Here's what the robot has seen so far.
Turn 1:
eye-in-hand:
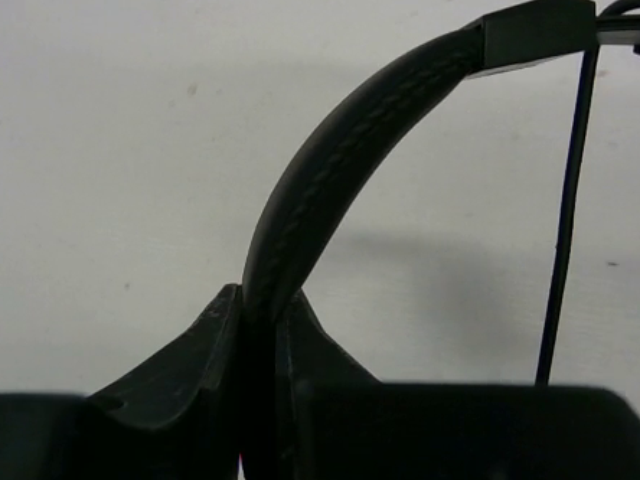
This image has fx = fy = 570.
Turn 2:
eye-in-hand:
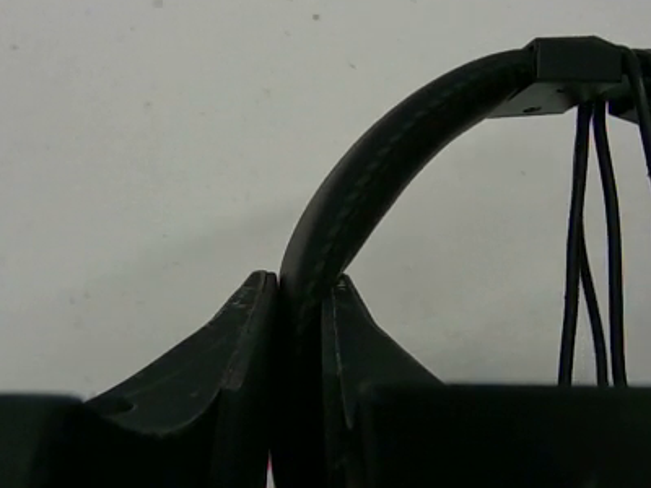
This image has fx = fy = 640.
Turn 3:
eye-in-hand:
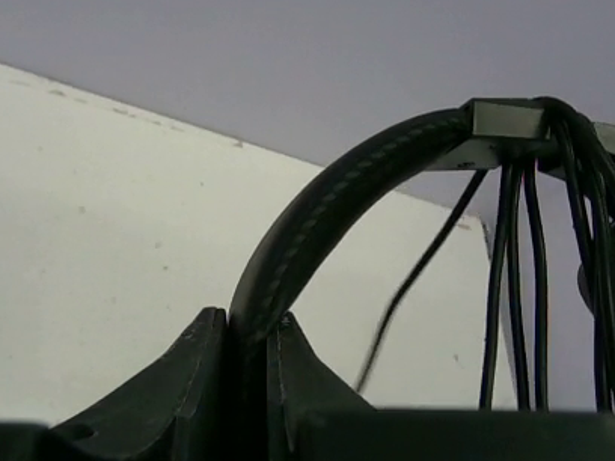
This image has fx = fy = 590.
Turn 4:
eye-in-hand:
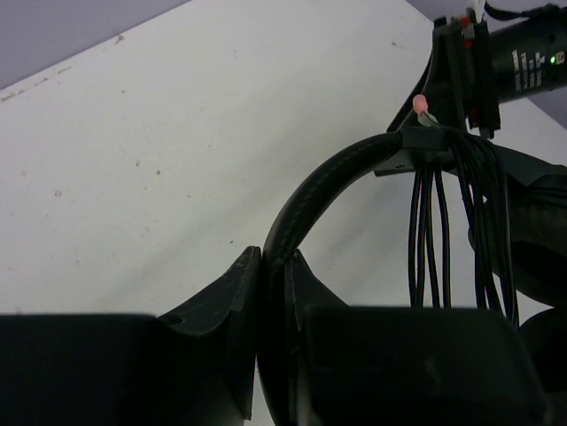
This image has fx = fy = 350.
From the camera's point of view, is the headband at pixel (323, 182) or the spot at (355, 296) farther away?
the spot at (355, 296)

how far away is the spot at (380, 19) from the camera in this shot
22.7in

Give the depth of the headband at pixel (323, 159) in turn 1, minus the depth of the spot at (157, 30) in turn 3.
-20.2in

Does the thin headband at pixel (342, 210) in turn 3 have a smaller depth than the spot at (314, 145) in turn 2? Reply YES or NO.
YES

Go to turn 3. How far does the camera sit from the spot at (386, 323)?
30.4in

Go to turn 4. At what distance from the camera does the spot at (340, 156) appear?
5.4in

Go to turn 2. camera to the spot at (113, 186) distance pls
14.6in

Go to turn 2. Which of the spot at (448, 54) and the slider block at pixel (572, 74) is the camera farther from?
the spot at (448, 54)

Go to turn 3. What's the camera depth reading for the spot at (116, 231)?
24.7in

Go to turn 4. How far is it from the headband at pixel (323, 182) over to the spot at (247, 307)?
2.2in

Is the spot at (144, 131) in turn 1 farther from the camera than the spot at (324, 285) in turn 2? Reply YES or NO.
YES

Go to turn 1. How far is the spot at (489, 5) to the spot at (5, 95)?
12.8in

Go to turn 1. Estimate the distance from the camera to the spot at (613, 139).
14.1in

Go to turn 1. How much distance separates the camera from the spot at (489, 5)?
14.7in

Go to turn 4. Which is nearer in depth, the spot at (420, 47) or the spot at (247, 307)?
the spot at (247, 307)

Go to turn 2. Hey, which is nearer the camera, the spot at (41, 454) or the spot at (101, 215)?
the spot at (41, 454)

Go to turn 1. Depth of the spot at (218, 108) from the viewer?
14.1in

